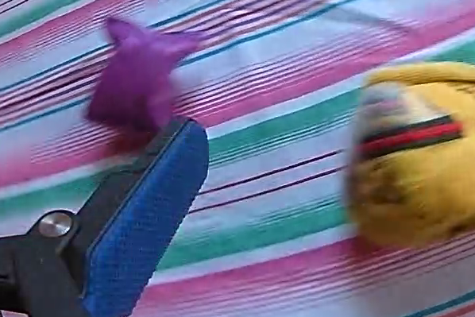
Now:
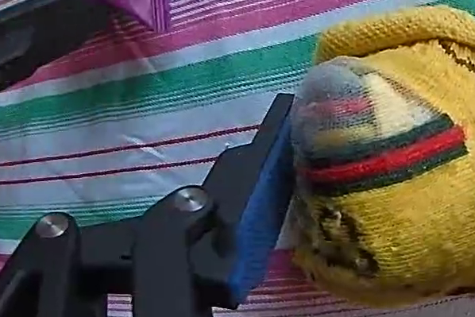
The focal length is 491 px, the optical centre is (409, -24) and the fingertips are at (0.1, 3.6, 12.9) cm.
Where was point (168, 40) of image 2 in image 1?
[221, 114]
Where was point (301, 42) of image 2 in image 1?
[317, 106]
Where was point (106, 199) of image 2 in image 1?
[179, 235]
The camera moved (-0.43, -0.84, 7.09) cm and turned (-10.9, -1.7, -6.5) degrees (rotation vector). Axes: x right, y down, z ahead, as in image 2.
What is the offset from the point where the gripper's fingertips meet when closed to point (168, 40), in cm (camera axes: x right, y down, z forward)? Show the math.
Same point in image 1: (221, 114)
Lens distortion: large, but it has little effect on this depth
Corrected for the turn = (221, 114) rotated by (10.9, 1.7, 6.5) degrees = (234, -4)
Shift in x = 234 - 168 = 66 px
Pixels from centre = 234 - 409 = -175 px
Depth = (focal length * move right - pixels from centre * move ahead) / shift = (491 * (-0.43) - (-175) * 7.09) / 66 = (-211.13 - (-1240.75)) / 66 = 1029.62 / 66 = 15.6 cm
Right of the camera ≈ -8.4 cm
Down from the camera ≈ 2.2 cm
Offset = (right, down, depth) - fingertips = (-8.4, 2.2, 15.6) - (0.1, 3.6, 12.9) = (-8.5, -1.4, 2.7) cm
Between the fingers? no
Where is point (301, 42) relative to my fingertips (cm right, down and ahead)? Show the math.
Same point in image 1: (317, 106)
Lens distortion: too large to triangulate
Estimated depth ≈ 15.2 cm
Right of the camera = (x - centre x) * depth / focal length = (301 - 409) * 15.2 / 491 = -3.3 cm
Down from the camera = (y - centre y) * depth / focal length = (42 - (-24)) * 15.2 / 491 = 2.0 cm
Offset = (right, down, depth) - fingertips = (-3.3, 2.0, 15.2) - (0.1, 3.6, 12.9) = (-3.4, -1.6, 2.3) cm
Between the fingers? no
